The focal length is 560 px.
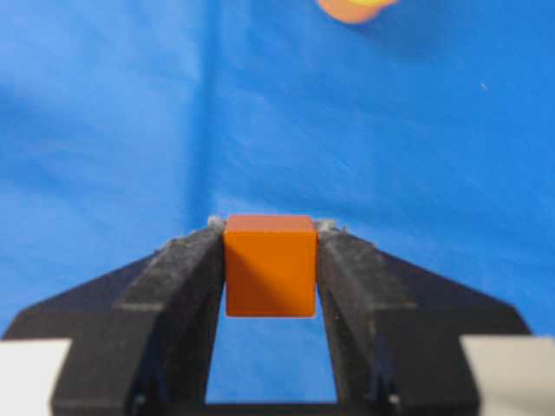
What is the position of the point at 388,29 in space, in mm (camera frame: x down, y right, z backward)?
(-125, 77, -377)

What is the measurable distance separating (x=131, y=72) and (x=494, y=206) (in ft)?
0.856

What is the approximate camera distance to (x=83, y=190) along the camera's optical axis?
0.379 meters

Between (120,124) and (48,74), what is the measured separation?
5.8 centimetres

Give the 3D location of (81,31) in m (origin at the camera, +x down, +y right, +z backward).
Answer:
(-0.123, -0.128, -0.374)

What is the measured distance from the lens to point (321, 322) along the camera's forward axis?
0.387m

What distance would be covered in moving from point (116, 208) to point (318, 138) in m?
0.144

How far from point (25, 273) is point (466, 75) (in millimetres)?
326

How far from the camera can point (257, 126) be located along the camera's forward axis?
37.8cm

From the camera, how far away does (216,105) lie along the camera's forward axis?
37.7 cm

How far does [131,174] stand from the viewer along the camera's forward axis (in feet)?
1.242

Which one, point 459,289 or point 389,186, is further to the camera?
point 389,186

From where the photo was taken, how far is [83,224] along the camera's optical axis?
0.380m

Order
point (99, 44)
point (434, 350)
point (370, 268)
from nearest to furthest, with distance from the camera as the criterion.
1. point (434, 350)
2. point (370, 268)
3. point (99, 44)

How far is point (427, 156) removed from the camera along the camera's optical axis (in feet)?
1.245

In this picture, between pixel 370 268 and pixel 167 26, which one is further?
pixel 167 26

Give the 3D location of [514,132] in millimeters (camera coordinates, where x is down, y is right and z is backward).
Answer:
(-57, 163, -381)

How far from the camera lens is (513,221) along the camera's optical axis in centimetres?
38.4

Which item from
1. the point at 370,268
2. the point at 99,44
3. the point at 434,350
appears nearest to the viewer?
the point at 434,350

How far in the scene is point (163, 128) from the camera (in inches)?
14.87

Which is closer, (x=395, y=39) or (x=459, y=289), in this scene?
(x=459, y=289)

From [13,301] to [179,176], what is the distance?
142mm
